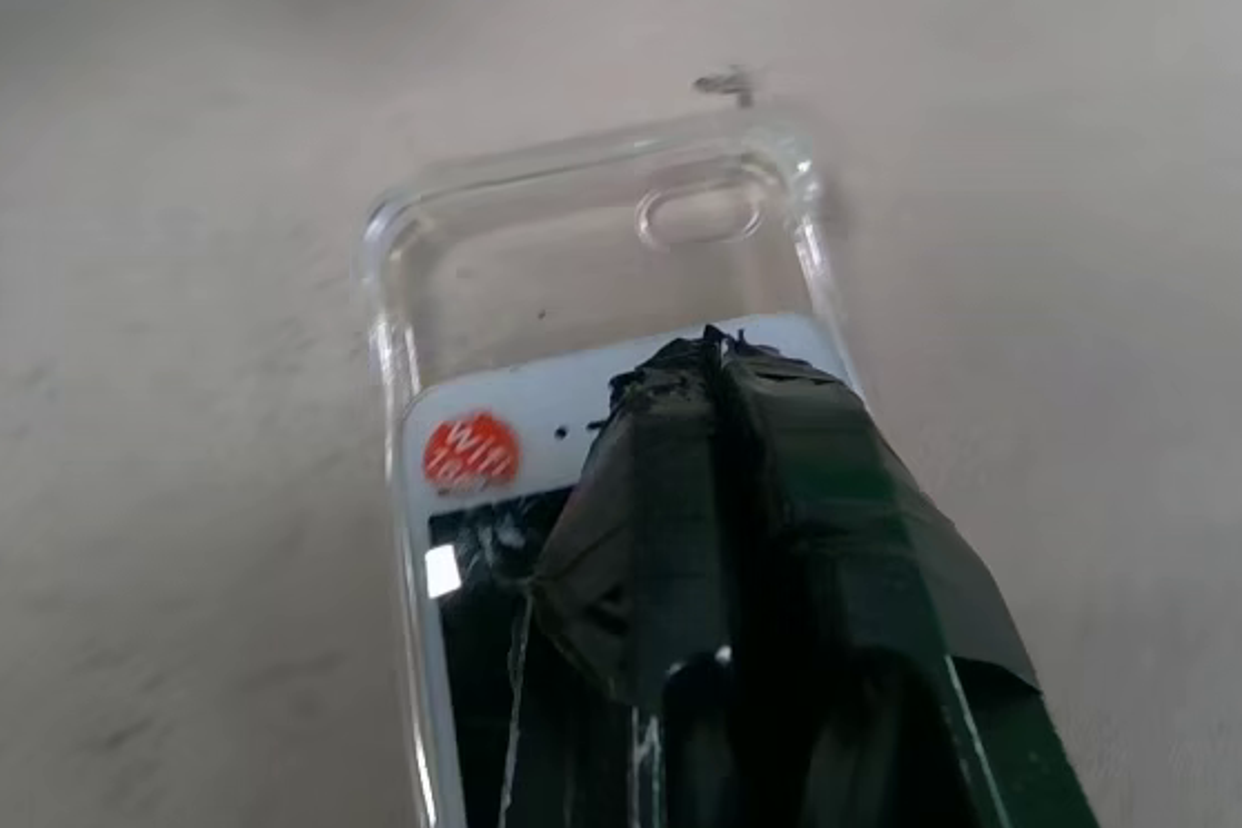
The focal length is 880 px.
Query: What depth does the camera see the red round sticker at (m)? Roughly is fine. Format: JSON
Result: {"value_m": 0.10}
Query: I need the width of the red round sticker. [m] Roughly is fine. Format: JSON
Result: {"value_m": 0.01}
